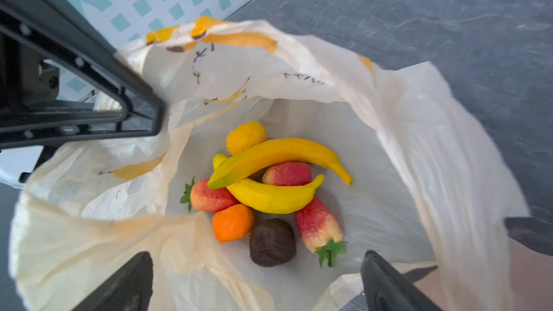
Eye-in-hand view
finger-to-strawberry at (317, 223) gap: 7.6in
the large banana at (269, 198) left or right of hand: Right
fingertips to the large banana at (269, 198) along approach axis: 6.1in
